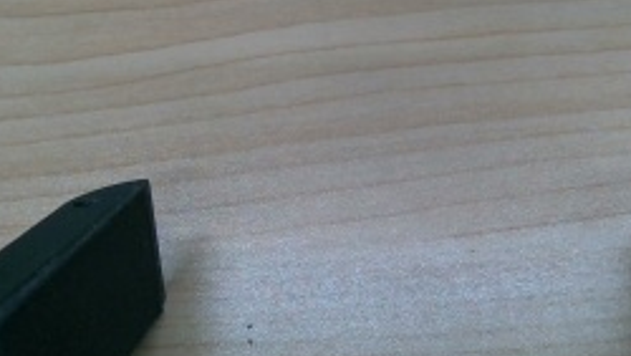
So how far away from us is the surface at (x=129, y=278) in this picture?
Depth: 63 mm.
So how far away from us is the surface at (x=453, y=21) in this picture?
Depth: 96 mm.
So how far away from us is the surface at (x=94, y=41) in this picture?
Depth: 101 mm.
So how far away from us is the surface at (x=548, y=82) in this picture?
Depth: 89 mm.
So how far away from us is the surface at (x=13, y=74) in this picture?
Depth: 99 mm.
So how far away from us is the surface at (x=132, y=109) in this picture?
Depth: 94 mm.
